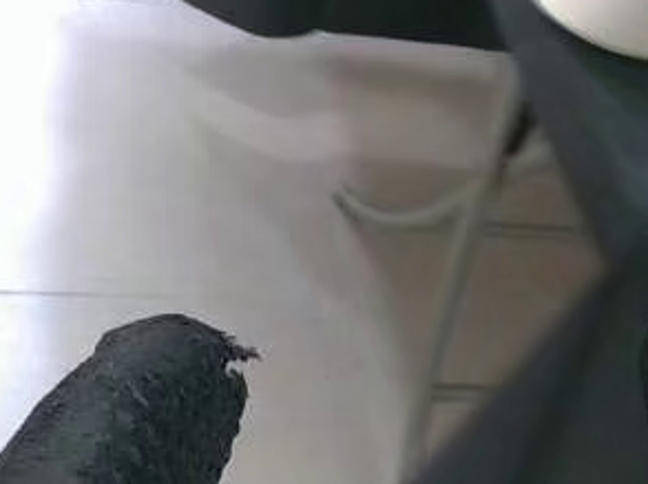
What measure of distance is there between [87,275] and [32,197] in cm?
11.6

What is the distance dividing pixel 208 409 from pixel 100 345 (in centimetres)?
1.3

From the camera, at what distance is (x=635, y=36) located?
0.332m

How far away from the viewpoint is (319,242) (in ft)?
3.424

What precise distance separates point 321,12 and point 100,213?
37.4cm

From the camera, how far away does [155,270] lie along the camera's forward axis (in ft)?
3.182

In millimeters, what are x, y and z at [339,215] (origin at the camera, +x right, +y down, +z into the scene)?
(20, -31, 1080)

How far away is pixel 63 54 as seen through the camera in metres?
1.126

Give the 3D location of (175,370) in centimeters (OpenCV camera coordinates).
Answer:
(-1.4, 1.2, 8.5)

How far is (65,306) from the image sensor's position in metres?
0.927

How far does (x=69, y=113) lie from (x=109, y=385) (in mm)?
1045

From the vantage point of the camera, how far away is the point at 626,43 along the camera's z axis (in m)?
0.335

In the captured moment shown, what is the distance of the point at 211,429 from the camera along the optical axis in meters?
0.093

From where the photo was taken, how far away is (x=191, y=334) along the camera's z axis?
0.093 meters

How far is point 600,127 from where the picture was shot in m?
0.312

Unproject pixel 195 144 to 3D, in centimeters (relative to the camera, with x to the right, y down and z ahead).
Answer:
(-15.2, -11.6, 109.2)
